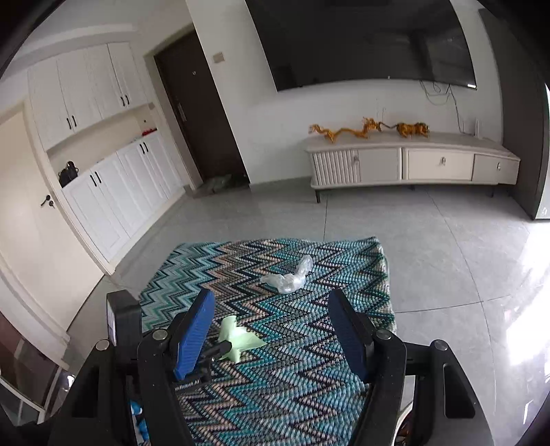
- what depth is the point at [299, 92] at
- 120.9 cm
- For this image, determine the depth of the point at [348, 346].
- 8.3 cm
- closer one? the point at [240, 101] / the point at [445, 272]
- The point at [445, 272]
- The point at [161, 326] is how far from the camera?
- 38.1 cm
- What's the depth of the point at [342, 273] in this frame?
- 36.6 cm
- how far is the point at [299, 92] from the point at [348, 346] in real life
- 156.3 cm
- i need the depth for the point at [291, 120]
- 137.3 cm
